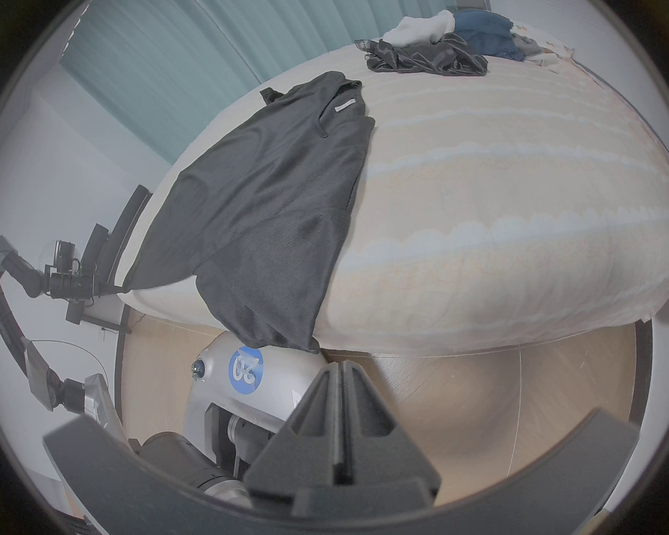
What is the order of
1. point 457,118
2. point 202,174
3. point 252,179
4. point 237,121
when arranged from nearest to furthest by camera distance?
1. point 457,118
2. point 252,179
3. point 202,174
4. point 237,121

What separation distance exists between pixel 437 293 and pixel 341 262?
0.065m

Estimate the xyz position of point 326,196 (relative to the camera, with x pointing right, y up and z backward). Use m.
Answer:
(-0.006, 0.053, -0.132)

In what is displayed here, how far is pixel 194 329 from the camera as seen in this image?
810 millimetres

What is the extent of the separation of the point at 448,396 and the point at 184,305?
23.64 inches

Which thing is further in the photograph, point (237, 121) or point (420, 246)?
point (237, 121)

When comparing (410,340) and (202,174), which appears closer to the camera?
(410,340)

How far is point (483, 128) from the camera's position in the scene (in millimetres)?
119

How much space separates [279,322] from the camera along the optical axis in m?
0.135

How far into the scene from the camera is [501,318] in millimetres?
100

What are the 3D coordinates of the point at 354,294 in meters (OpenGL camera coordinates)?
(0.013, -0.018, -0.123)

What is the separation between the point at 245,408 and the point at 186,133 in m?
2.354

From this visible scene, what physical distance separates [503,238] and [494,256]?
1.4cm

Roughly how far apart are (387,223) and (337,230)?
0.035m

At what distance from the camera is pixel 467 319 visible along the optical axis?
0.350 ft

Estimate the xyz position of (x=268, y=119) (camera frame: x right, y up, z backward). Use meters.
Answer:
(-0.137, 0.306, -0.307)

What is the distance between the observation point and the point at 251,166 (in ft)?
0.750

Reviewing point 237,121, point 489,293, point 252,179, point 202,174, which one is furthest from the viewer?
point 237,121

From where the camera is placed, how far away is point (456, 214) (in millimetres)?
104

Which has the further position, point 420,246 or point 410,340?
point 410,340

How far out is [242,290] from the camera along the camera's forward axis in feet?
0.491

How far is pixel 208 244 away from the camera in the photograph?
0.631 feet

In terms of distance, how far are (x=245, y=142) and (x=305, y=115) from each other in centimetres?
13.9
